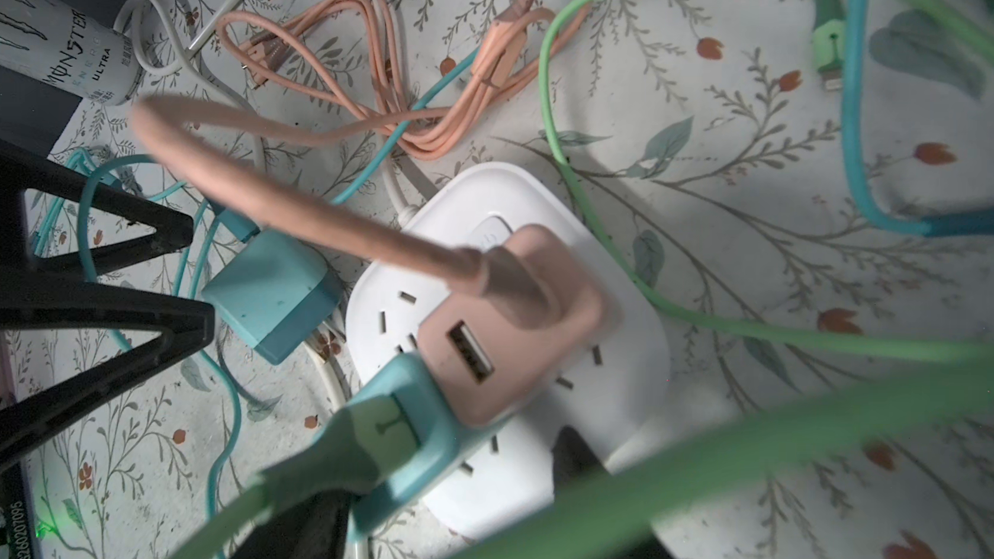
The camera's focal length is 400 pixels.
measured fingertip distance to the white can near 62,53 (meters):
0.378
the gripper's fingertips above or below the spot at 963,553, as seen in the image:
above
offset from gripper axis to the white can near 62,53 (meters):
0.279 left, 0.059 up
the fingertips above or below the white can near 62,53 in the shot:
below
